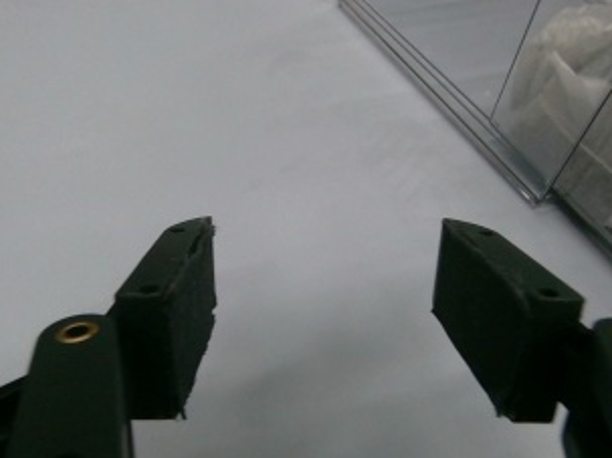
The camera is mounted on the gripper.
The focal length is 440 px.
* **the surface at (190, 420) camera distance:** 4.6 inches
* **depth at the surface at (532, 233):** 6.4 inches
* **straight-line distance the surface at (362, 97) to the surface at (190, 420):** 6.3 inches
